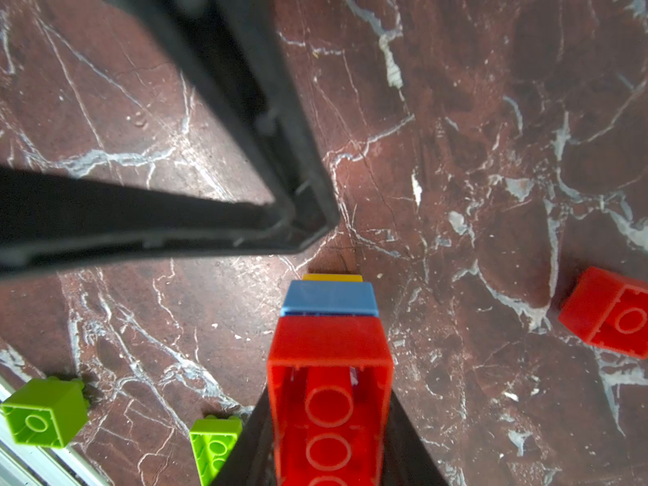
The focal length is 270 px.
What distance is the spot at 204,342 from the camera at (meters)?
Looks like 0.173 m.
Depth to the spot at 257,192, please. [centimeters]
The depth is 14.0 cm.
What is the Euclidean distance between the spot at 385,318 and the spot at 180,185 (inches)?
I get 5.2 in.
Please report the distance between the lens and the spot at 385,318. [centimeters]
The spot at 385,318 sits about 16.1 cm away.
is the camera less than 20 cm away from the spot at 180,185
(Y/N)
Y
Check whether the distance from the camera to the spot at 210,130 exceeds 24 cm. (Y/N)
N
